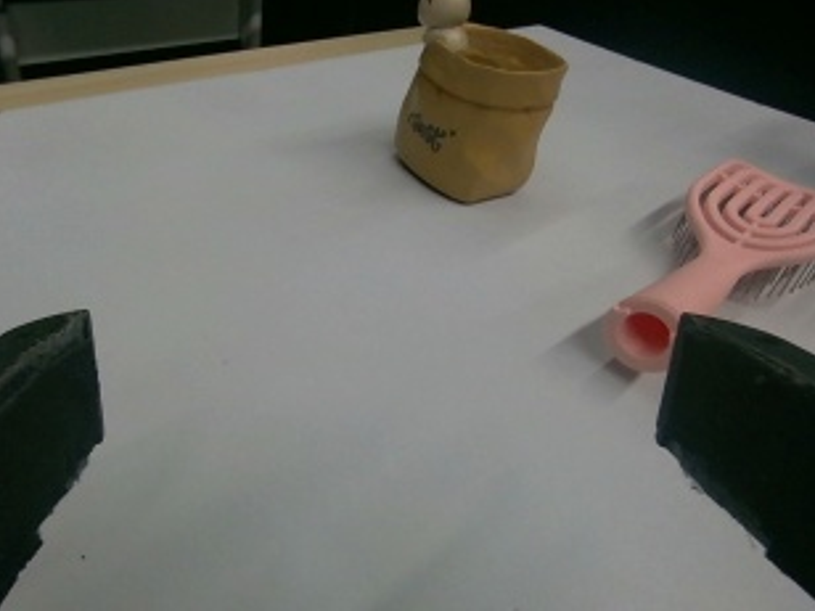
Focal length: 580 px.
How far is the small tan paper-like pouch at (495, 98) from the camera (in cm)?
31.1
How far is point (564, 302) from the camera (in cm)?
27.4
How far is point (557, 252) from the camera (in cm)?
30.6
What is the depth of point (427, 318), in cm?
25.3
